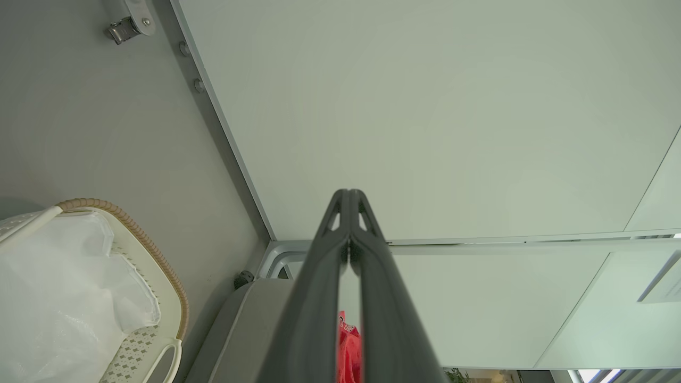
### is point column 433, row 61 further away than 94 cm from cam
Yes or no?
No.

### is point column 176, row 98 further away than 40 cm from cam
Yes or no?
Yes.

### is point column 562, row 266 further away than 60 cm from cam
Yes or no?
Yes.

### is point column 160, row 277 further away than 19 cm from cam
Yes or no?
Yes.

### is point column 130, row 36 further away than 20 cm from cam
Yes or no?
Yes.

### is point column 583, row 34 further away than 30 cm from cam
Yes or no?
Yes.

